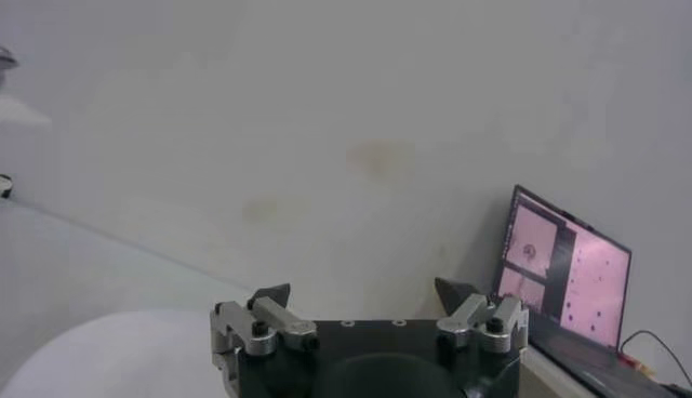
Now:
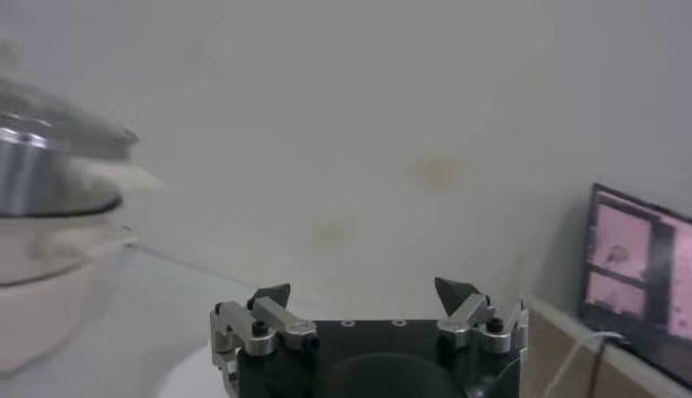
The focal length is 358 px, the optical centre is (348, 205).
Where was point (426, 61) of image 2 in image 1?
[375, 43]
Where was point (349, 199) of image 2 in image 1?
[282, 175]
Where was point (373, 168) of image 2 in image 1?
[310, 145]
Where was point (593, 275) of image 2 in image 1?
[505, 270]
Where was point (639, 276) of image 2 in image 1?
[543, 273]
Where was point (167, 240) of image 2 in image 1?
[66, 200]
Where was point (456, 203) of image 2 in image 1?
[390, 191]
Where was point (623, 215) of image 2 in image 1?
[536, 218]
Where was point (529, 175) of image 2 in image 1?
[460, 171]
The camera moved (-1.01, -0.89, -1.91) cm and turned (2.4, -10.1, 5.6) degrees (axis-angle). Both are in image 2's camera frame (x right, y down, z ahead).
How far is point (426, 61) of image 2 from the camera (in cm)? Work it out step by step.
Same point in image 1: (375, 43)
Lens distortion: small
With the camera's turn undone = (375, 43) rotated by (-2.4, 10.1, -5.6) degrees = (423, 52)
Disparity in y = 52 - 61 = -9 px, too small to triangulate
Estimated depth: about 67.6 cm
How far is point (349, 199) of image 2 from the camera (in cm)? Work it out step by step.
Same point in image 1: (282, 175)
Lens distortion: small
With the camera's turn undone = (282, 175) rotated by (-2.4, 10.1, -5.6) degrees = (344, 194)
Disparity in x = 344 - 349 = -5 px, too small to triangulate
Estimated depth: about 68.3 cm
